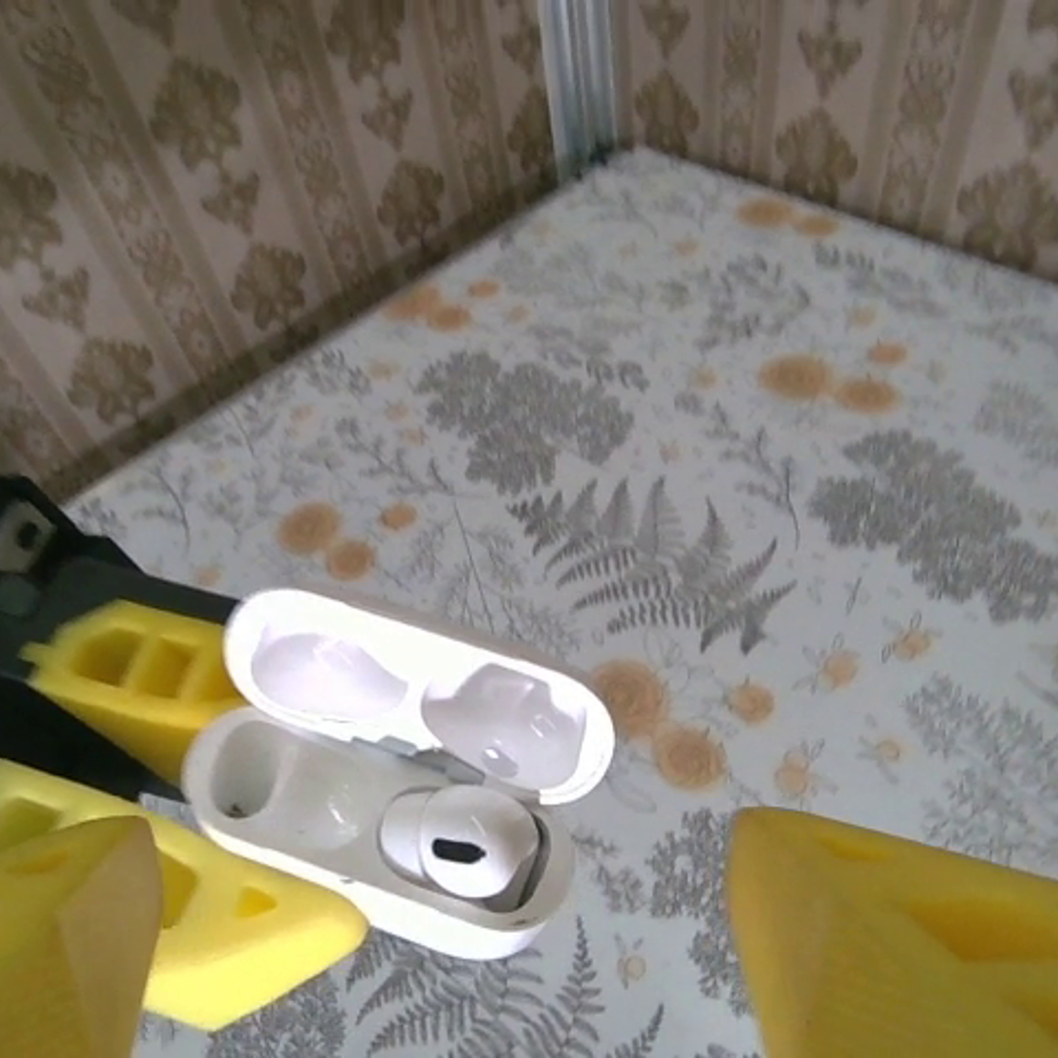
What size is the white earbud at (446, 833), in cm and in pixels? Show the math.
True span ≈ 2.3 cm
Opposite edges: (387, 813), (533, 862)
Apparent span = √((533 − 387)² + (862 − 813)²) = 154 px
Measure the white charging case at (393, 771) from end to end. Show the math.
True span ≈ 5.6 cm
Opposite edges: (221, 716), (565, 827)
Apparent span = √((565 − 221)² + (827 − 716)²) = 361 px
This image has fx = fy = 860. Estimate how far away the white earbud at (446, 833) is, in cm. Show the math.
Distance = focal length × true span ÷ apparent span = 860 × 2.3 ÷ 154 = 12.8 cm
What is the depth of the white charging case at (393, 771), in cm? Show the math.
Distance = focal length × true span ÷ apparent span = 860 × 5.6 ÷ 361 = 13.3 cm
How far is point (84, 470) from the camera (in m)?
0.668
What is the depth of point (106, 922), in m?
0.080
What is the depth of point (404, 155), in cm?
69.2
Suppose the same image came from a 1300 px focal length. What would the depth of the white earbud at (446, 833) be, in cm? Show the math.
Distance = focal length × true span ÷ apparent span = 1300 × 2.3 ÷ 154 = 19.4 cm
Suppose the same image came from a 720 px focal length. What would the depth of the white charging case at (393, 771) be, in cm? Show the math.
Distance = focal length × true span ÷ apparent span = 720 × 5.6 ÷ 361 = 11.2 cm
